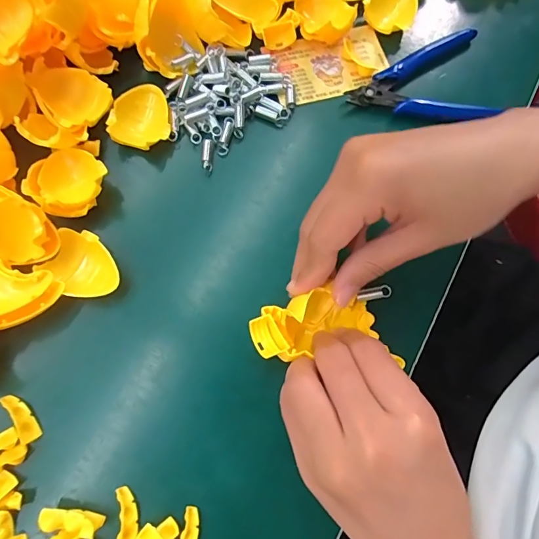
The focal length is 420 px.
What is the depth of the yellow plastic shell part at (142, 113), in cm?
27.4
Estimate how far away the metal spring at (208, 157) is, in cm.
27.4
